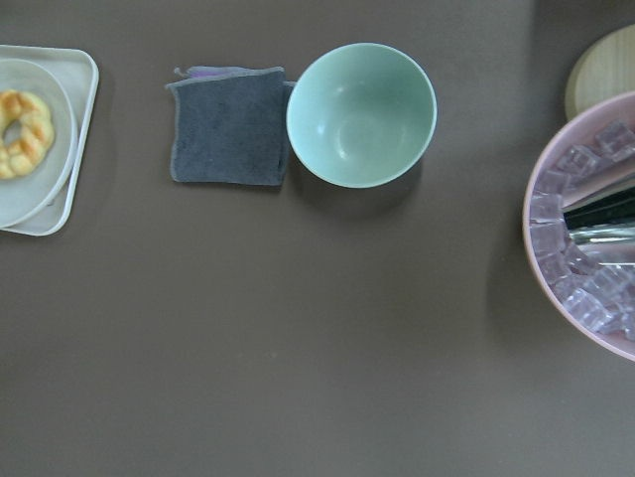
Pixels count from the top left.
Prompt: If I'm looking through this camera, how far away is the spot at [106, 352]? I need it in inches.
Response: Its depth is about 19.3 inches.

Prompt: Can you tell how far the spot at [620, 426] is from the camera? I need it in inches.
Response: Roughly 15.3 inches from the viewpoint.

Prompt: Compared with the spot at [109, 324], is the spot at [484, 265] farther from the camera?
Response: No

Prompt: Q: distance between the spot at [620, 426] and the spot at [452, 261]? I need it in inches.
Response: It's about 7.7 inches.

